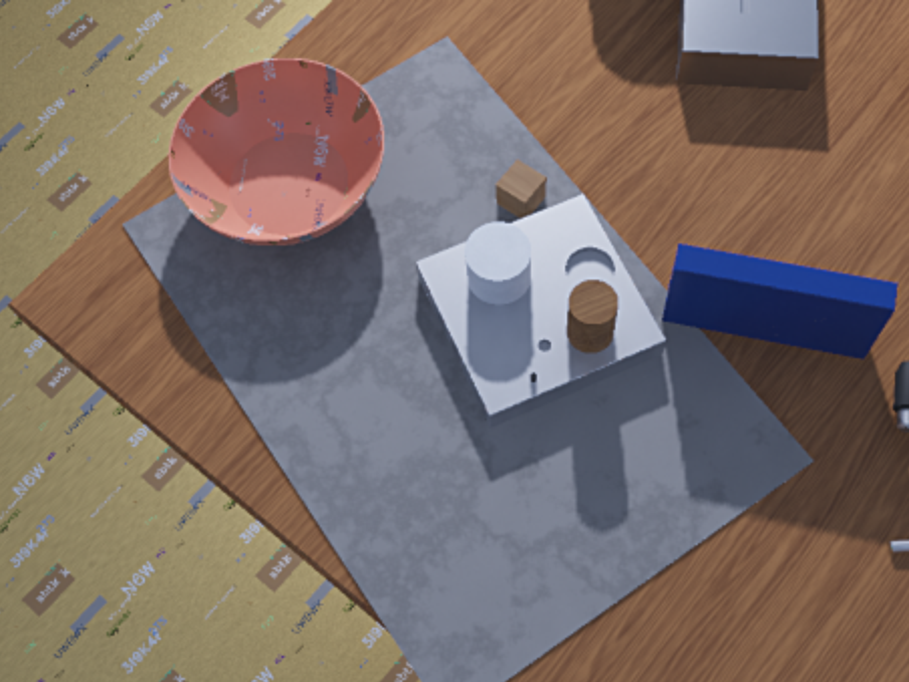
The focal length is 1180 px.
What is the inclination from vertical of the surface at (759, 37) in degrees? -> approximately 90°
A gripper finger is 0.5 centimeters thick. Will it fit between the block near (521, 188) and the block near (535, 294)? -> yes
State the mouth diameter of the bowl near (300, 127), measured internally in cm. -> approximately 15.2 centimeters
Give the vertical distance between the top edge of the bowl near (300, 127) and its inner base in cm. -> approximately 4.8 centimeters
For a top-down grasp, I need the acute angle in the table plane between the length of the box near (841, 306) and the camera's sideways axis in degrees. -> approximately 14°
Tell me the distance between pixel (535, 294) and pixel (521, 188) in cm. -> approximately 8.5 centimeters
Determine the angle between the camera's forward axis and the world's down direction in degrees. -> approximately 25°
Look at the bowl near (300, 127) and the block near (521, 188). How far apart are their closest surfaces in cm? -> approximately 8.3 centimeters
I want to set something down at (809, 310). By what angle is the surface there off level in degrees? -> approximately 90°
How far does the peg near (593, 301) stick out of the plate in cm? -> approximately 4.5 centimeters
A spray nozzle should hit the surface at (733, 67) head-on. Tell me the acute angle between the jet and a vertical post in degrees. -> approximately 90°
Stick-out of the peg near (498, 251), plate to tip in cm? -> approximately 3.5 centimeters
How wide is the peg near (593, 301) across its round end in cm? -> approximately 3.2 centimeters
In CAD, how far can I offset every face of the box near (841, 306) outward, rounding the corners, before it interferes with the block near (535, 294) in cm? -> approximately 1.1 centimeters
